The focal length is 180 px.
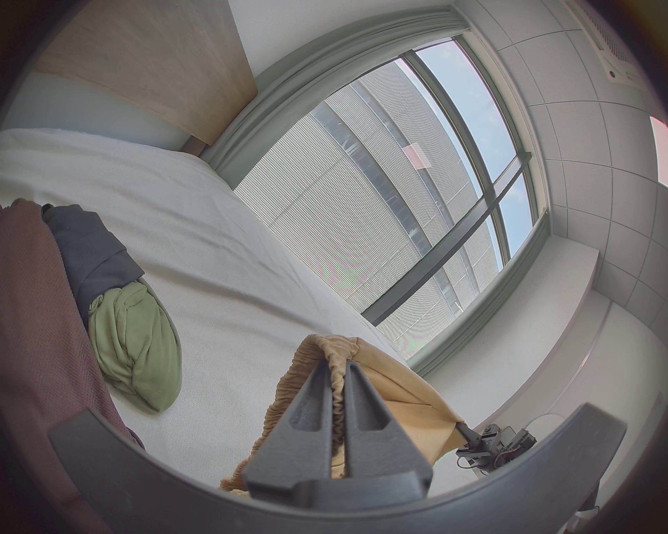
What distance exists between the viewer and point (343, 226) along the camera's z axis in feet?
3.854

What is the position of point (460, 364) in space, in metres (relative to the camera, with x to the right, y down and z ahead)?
(1.323, 1.021, 1.483)

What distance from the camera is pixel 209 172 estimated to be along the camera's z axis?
703 mm

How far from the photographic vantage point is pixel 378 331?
133.0cm

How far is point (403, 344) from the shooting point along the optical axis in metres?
1.541

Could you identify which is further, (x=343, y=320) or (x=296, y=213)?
(x=296, y=213)

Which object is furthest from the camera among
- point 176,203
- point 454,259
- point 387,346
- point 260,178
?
point 454,259

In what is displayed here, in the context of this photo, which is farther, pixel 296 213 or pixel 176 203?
pixel 296 213

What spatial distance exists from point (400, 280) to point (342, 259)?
54.4 cm

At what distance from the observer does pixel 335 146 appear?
98.4 centimetres

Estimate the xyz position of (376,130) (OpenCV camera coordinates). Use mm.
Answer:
(287, -899, 993)

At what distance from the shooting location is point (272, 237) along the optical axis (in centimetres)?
88.7

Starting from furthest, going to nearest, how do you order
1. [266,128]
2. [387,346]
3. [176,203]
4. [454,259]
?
1. [454,259]
2. [387,346]
3. [266,128]
4. [176,203]

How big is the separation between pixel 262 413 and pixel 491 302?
7.048 feet

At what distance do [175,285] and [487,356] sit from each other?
228.8 centimetres

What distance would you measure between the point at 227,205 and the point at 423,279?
135.9 cm

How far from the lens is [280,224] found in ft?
3.532

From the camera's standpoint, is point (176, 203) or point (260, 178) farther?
point (260, 178)

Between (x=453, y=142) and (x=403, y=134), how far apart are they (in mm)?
498

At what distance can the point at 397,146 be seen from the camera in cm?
105.2

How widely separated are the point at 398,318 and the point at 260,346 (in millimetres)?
1348

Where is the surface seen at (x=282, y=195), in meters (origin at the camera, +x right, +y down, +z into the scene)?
(-0.307, -0.430, 1.021)

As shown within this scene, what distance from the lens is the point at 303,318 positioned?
0.509m
